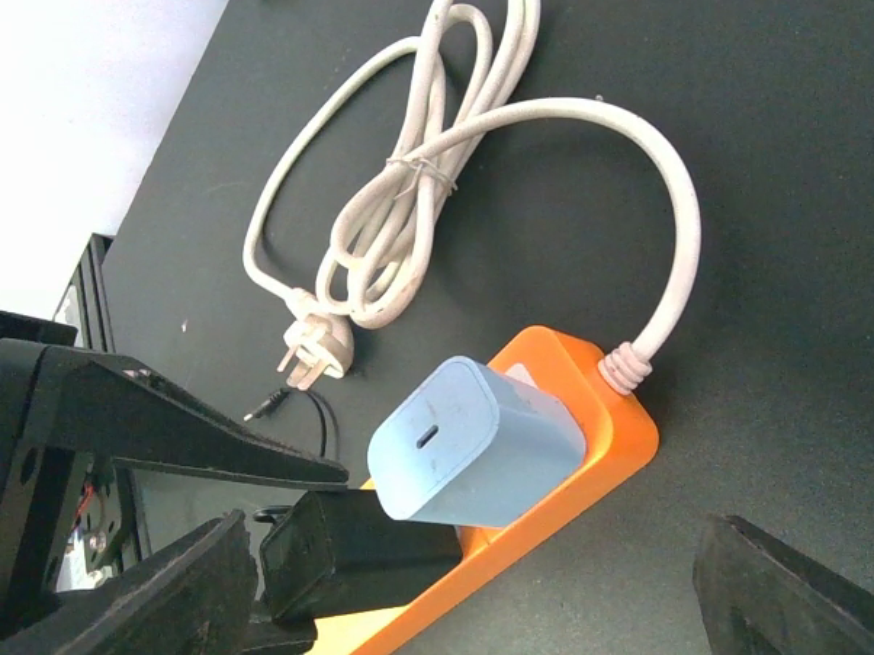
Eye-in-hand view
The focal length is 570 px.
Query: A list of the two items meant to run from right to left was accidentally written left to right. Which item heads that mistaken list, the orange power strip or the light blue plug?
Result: the light blue plug
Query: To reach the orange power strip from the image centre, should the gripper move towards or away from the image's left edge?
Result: away from
